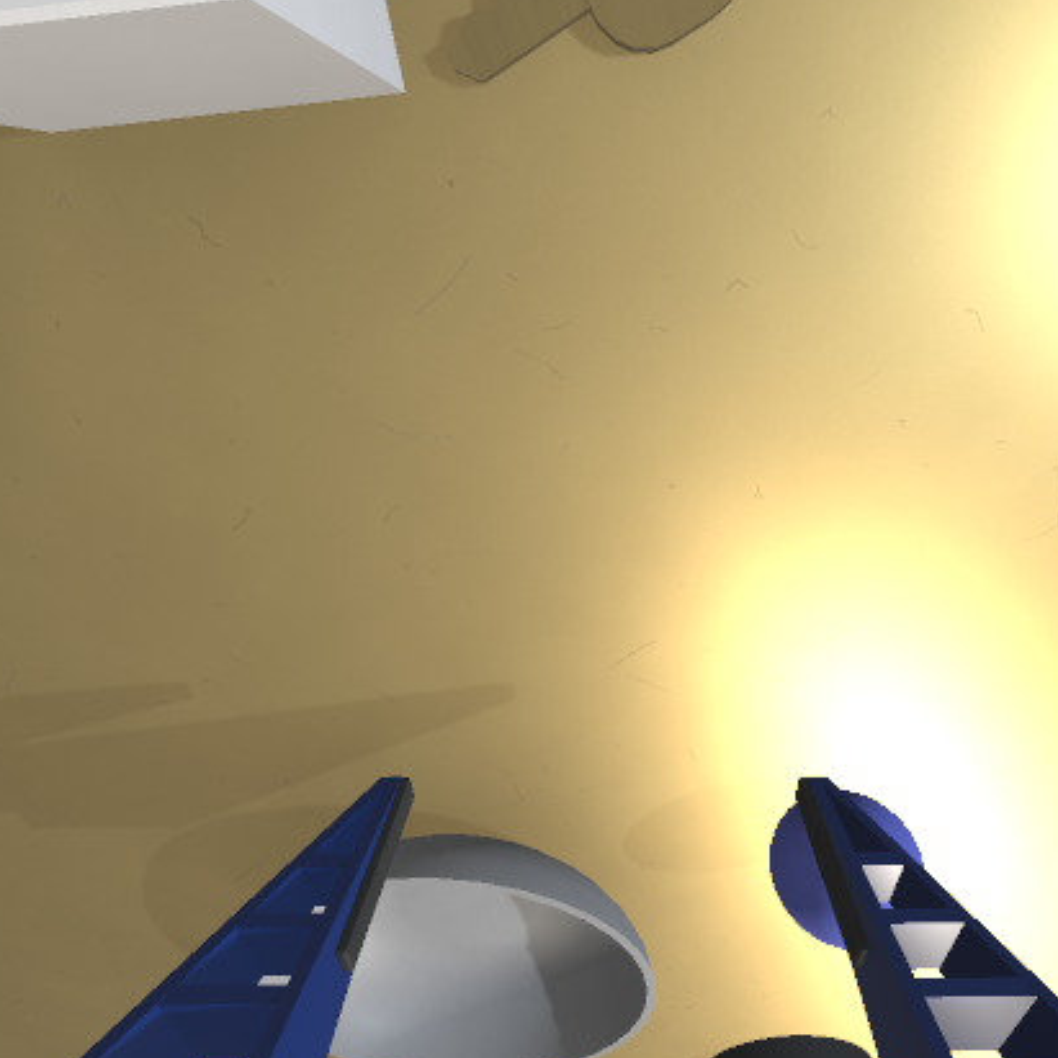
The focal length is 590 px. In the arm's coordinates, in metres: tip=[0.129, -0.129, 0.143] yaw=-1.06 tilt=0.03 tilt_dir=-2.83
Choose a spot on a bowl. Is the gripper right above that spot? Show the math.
Bowl: pixel (490, 966)
Where the gripper would land: (607, 634)
Offset right in the image ≈ -0.045 m
Offset up in the image ≈ -0.157 m
Image right, in the arm's axes = (cos(yaw), sin(yaw)) = (cos(-1.06), sin(-1.06)) = (0.489, -0.872)
Image up, in the arm's axes = (-sin(yaw), cos(yaw)) = (0.872, 0.489)
Move = offset right × image right + offset up × image up = -0.045 × (0.489, -0.872) + (-0.157) × (0.872, 0.489) = (-0.159, -0.038) m
Target = tip + move = (0.129, -0.129) + (-0.159, -0.038) = (-0.030, -0.167) m
Distance to move = √((-0.159)² + (-0.038)²) = 0.163 m
Lined up (within 0.02 m)? 0.163 ≥ 0.02, so no
